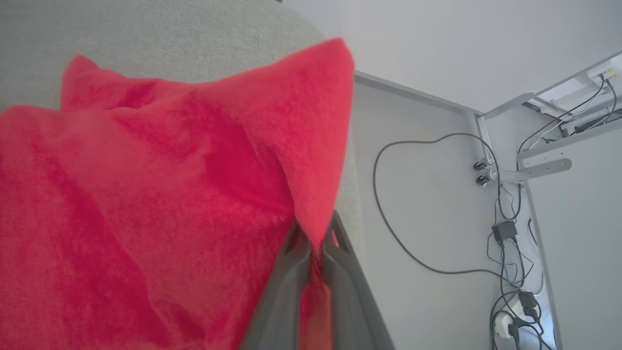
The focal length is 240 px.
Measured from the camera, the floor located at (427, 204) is 0.624m away.
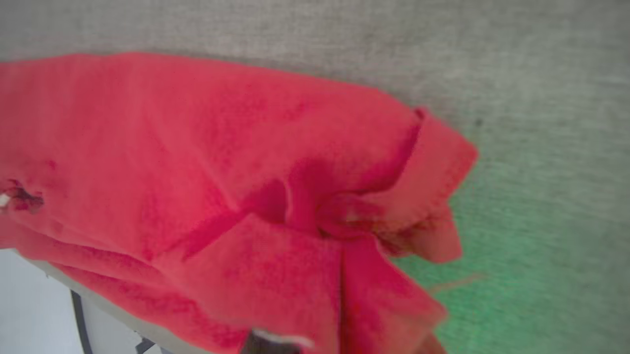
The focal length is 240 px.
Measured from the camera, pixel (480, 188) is 0.068m away.
